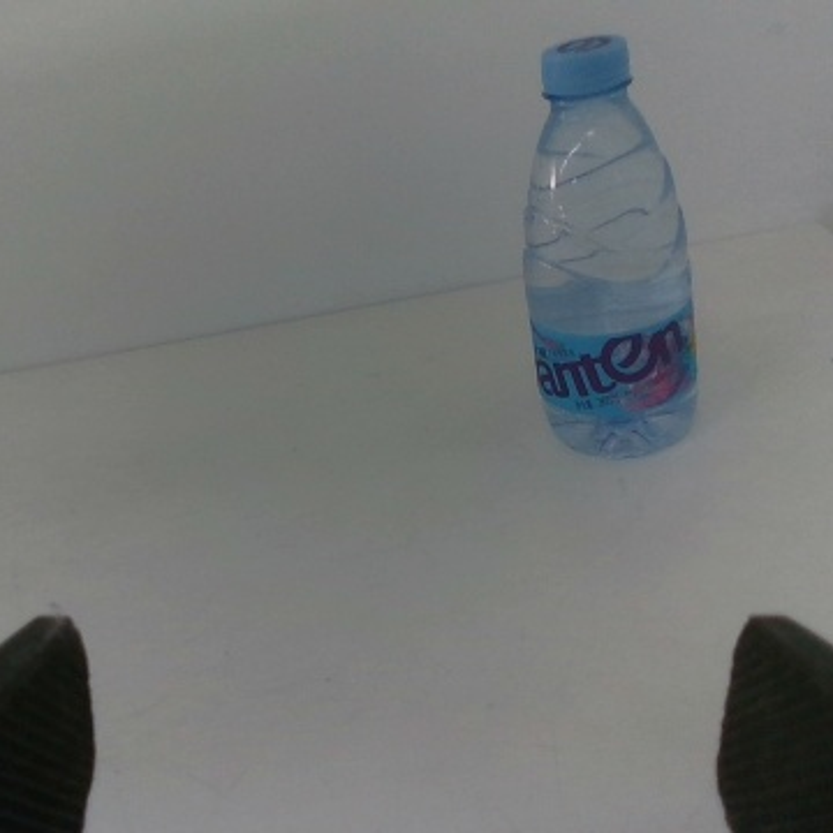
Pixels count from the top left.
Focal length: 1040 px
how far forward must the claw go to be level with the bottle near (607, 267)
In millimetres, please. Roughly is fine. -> Approximately 290 millimetres
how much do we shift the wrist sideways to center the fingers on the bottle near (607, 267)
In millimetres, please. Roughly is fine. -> 88 millimetres to the right
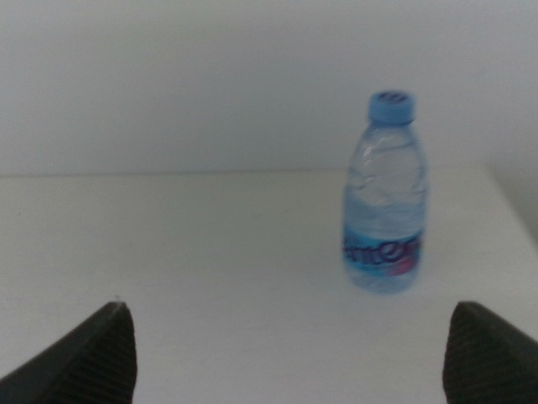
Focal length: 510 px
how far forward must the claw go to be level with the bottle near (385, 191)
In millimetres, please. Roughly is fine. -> Approximately 249 millimetres
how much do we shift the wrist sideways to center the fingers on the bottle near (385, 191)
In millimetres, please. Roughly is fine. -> 80 millimetres to the right
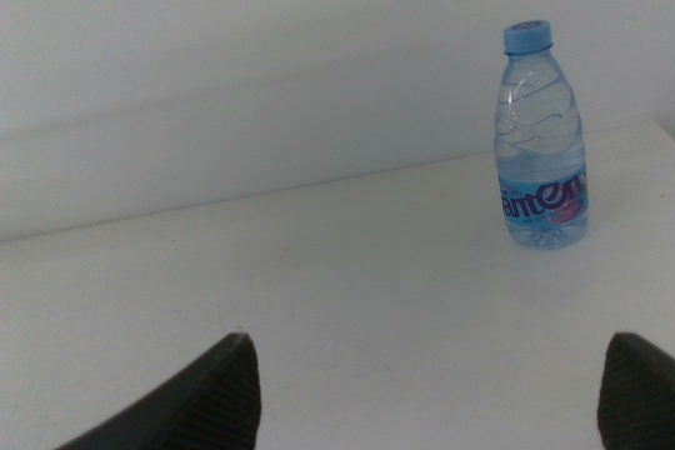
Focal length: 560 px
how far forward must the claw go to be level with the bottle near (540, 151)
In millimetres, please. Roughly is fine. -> Approximately 289 millimetres
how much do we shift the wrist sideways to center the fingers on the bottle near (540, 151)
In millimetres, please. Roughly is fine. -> 90 millimetres to the right
